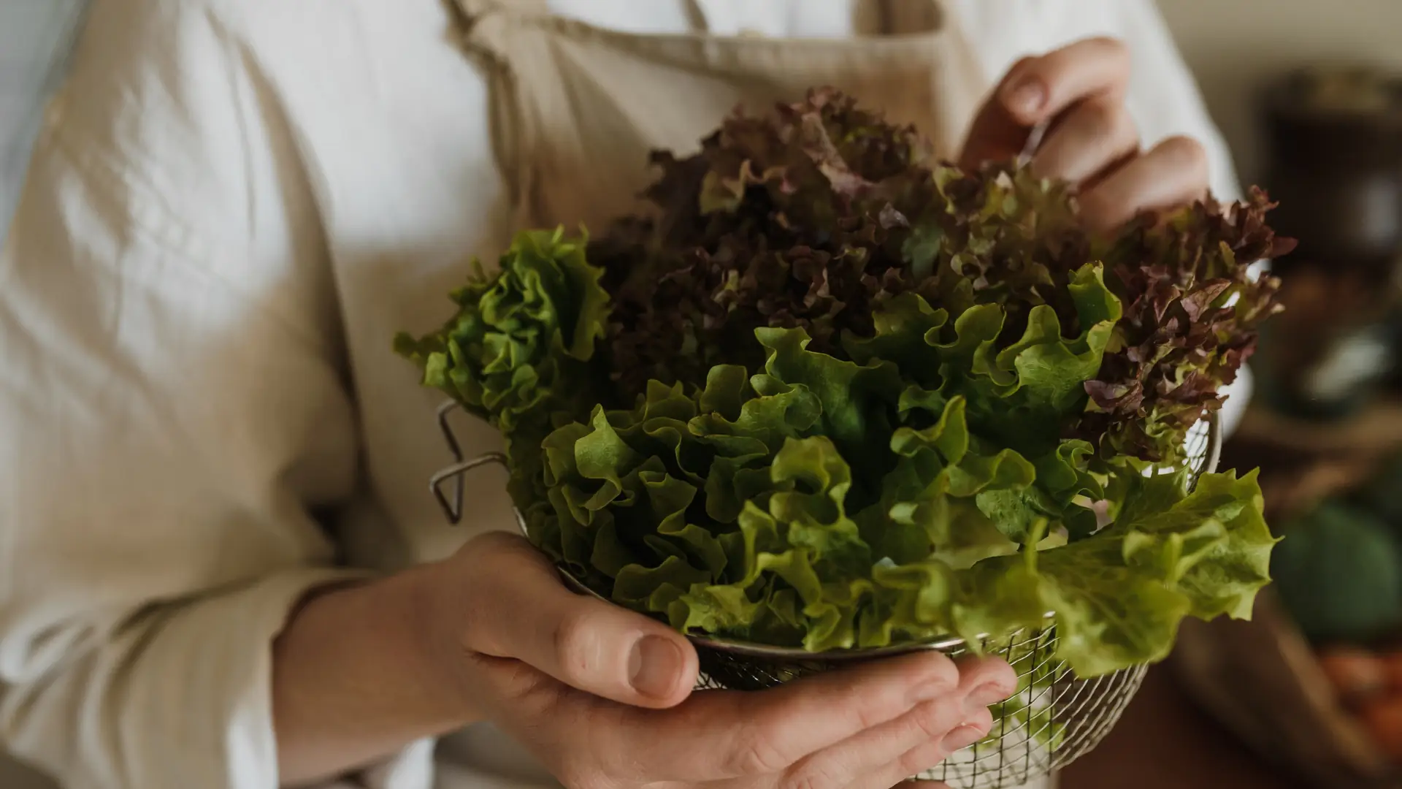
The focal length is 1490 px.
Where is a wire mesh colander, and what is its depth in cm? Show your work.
Position in the image: (1019, 722)
Opposite edges: (437, 497), (1121, 705)
Size in the image = √((1121 - 437)² + (705 - 497)²) = 715 px
Real size ≈ 24.0 cm
Depth = focal length · real size / size in the image = 1490 · 24.0 / 715 = 50.0 cm
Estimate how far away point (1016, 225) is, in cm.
46.6
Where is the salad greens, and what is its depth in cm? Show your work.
Position in the image: (874, 400)
Opposite edges: (397, 344), (1252, 478)
Size in the image = √((1252 - 397)² + (478 - 344)²) = 865 px
Real size ≈ 24.8 cm
Depth = focal length · real size / size in the image = 1490 · 24.8 / 865 = 42.7 cm
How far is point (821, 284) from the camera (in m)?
0.446
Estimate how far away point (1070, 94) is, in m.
0.541
